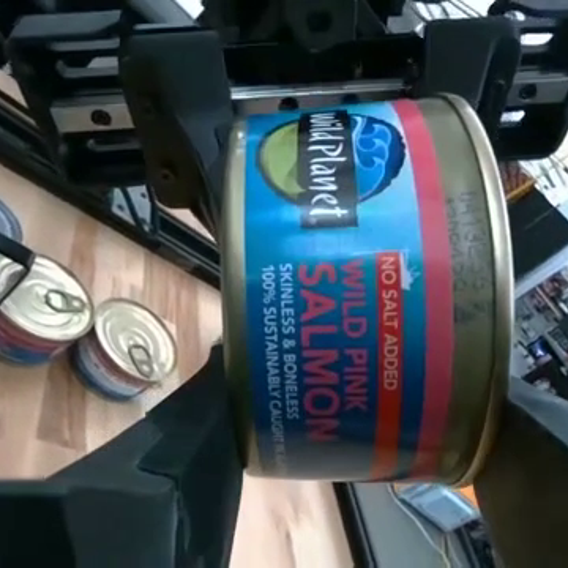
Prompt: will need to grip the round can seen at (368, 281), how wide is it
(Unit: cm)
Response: 4.7

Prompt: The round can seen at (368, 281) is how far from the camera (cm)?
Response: 8.4

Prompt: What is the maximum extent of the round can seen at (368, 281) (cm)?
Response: 7.1

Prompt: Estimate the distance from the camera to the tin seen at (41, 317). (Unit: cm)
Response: 38.1

